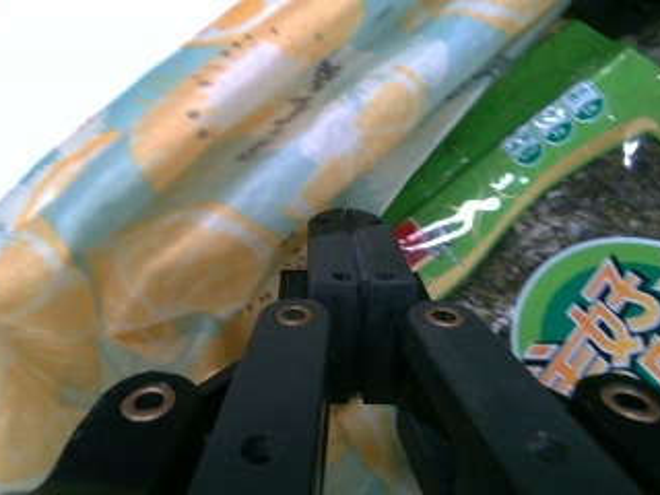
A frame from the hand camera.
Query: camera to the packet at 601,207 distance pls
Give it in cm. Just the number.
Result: 10.9
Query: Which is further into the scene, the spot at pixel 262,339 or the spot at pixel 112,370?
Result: spot at pixel 112,370
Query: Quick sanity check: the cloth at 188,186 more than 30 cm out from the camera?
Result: no
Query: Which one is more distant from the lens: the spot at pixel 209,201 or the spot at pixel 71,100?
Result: spot at pixel 71,100
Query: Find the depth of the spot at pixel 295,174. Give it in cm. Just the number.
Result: 10.8
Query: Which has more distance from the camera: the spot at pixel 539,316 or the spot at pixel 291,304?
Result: spot at pixel 539,316
